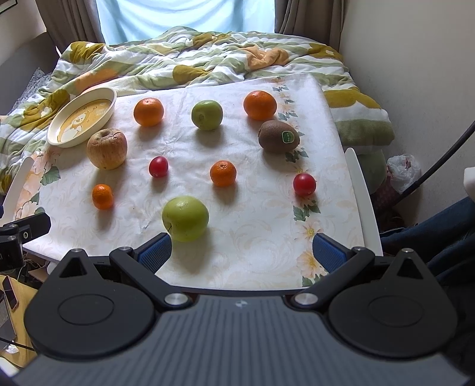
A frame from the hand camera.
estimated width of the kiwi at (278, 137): 6.2 cm
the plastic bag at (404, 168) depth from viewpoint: 62.9 cm
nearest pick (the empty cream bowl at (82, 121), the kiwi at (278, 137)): The kiwi
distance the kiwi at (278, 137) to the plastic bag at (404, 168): 62.1 cm
